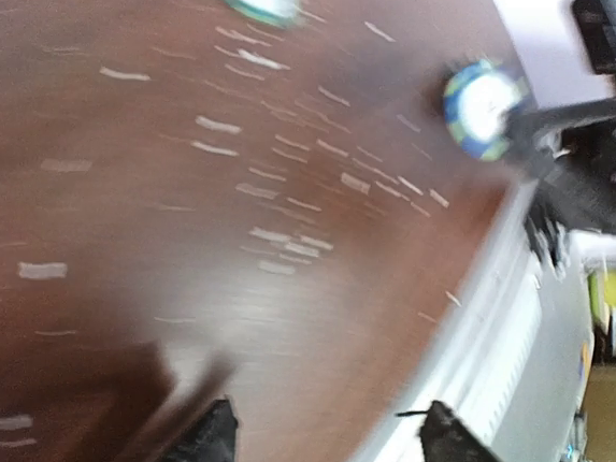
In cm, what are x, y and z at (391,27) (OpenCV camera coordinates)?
(5.7, -14.2, 22.0)

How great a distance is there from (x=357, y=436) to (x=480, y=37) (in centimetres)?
40.1

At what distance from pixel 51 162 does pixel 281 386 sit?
0.121 metres

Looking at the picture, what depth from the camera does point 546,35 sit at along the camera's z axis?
0.419m

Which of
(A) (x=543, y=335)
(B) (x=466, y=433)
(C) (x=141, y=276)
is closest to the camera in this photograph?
(B) (x=466, y=433)

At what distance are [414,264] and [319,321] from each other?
0.252 ft

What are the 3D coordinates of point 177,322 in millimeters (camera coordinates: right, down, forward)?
(-45, 32, 118)

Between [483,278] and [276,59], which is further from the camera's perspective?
[483,278]

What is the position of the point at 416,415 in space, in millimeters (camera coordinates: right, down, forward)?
(65, 113, 195)

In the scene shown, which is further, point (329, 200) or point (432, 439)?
point (329, 200)

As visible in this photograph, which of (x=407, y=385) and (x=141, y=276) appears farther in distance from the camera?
(x=407, y=385)

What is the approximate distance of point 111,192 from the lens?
108mm

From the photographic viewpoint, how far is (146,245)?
4.49 inches

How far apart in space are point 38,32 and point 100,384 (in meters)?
0.122

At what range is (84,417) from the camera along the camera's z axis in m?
0.092

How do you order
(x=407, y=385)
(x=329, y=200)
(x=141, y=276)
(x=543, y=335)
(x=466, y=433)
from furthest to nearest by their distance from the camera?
(x=543, y=335) > (x=407, y=385) > (x=329, y=200) > (x=141, y=276) > (x=466, y=433)

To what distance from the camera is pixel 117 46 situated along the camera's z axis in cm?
11.0

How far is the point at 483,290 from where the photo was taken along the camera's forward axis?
26.0 centimetres

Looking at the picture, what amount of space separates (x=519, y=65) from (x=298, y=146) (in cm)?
46.4

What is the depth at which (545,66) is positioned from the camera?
0.451 metres

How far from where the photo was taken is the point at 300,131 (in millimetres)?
160

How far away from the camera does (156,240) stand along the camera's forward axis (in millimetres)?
116
